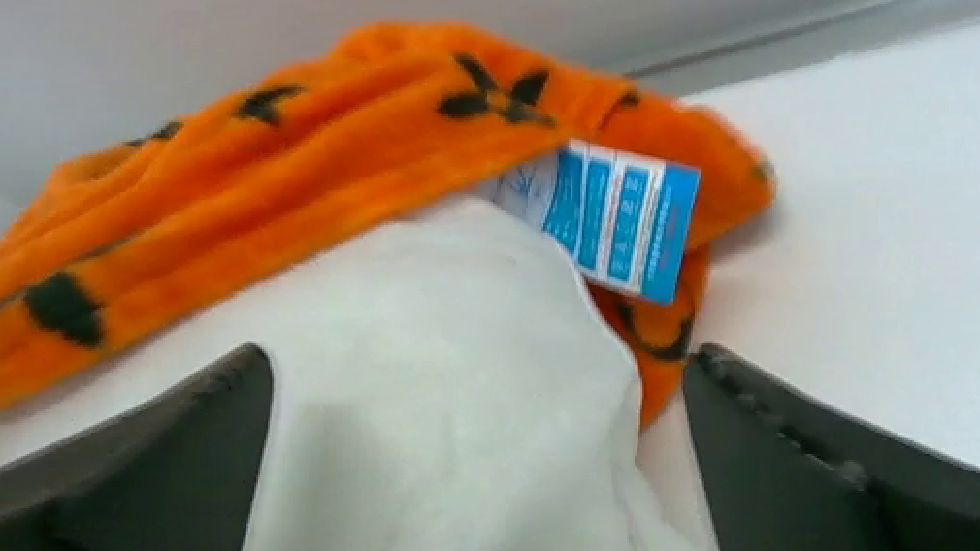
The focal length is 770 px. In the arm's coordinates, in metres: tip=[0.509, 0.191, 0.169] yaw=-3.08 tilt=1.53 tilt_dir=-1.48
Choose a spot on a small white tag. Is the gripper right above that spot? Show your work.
Small white tag: pixel (616, 208)
Spot straight below the gripper: (487, 371)
Gap right in the image ≈ 0.013 m
Gap up in the image ≈ 0.077 m
Image right, in the arm's axes = (cos(yaw), sin(yaw)) = (cos(-3.08), sin(-3.08)) = (-0.998, -0.062)
Image up, in the arm's axes = (-sin(yaw), cos(yaw)) = (0.062, -0.998)
Move = gap right × image right + gap up × image up = 0.013 × (-0.998, -0.062) + 0.077 × (0.062, -0.998) = (-0.008, -0.078) m
New position = tip + move = (0.509, 0.191) + (-0.008, -0.078) = (0.501, 0.113) m
Length of the move = √((-0.008)² + (-0.078)²) = 0.078 m
Lined up (within 0.02 m)? 0.078 ≥ 0.02, so no
